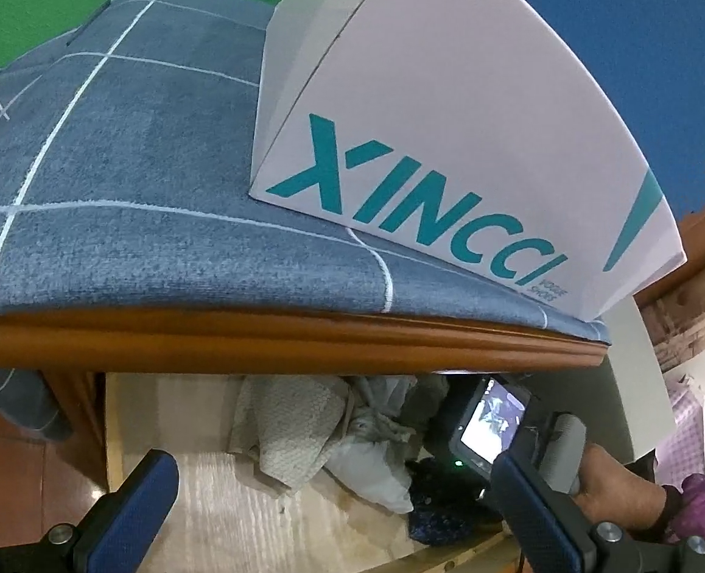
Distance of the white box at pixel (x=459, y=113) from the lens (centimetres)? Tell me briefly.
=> Somewhere near 11.9cm.
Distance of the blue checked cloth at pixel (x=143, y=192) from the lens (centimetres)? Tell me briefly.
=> Somewhere near 11.1cm.
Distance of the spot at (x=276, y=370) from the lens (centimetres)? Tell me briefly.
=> Somewhere near 13.6cm.
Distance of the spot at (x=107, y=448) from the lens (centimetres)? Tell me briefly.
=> Somewhere near 18.5cm.
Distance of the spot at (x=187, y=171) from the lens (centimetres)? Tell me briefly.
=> Somewhere near 13.0cm.
